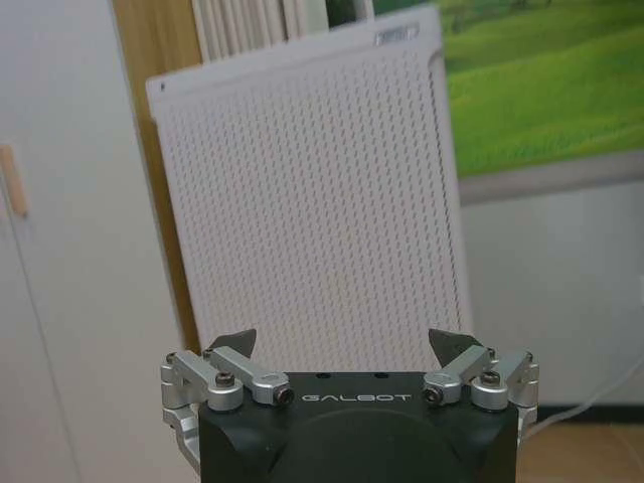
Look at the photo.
Can you tell how far point 239,140 is from the camera (mm)? Reply in plain English.
Answer: From the lens, point 239,140 is about 730 mm away.
Point 453,193 and point 540,467: which of them is farther from the lens? Reply in plain English.
Answer: Of point 453,193 and point 540,467, the more distant from the viewpoint is point 540,467.
What's the z-distance of point 575,413 from the camera (mm)? Reply in plain English.
Answer: The distance from the camera to point 575,413 is 1155 mm.
